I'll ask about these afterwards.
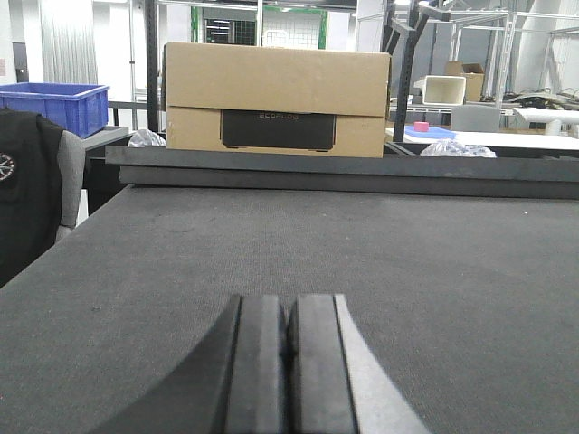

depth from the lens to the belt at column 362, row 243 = 64.2 cm.
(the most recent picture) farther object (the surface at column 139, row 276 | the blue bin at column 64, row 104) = The blue bin at column 64, row 104.
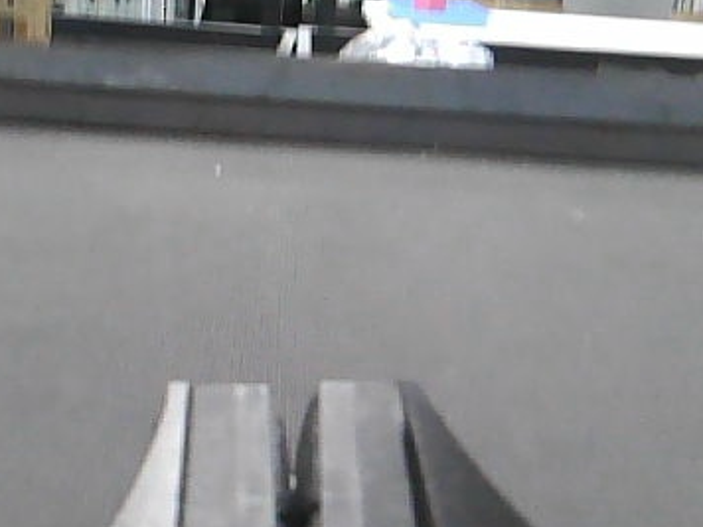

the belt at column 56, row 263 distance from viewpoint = 60.1 cm.
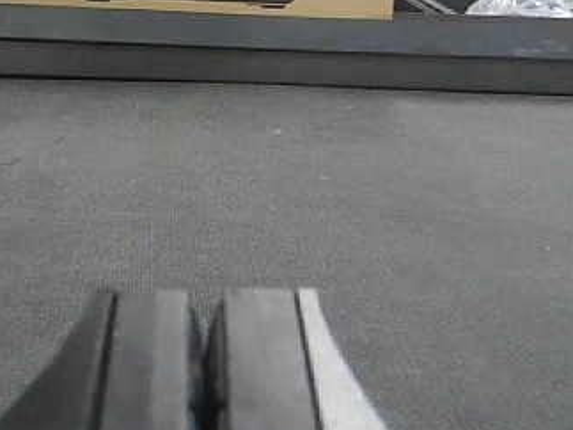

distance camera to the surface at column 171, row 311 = 10.1 cm.
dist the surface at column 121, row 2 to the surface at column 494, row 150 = 42.0 cm.
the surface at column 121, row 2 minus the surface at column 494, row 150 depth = 15.1 cm.
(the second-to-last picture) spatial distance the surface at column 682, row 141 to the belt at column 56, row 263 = 65.1 cm.
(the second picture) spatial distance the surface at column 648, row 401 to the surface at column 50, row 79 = 64.7 cm.
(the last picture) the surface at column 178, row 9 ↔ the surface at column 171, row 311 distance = 86.7 cm.
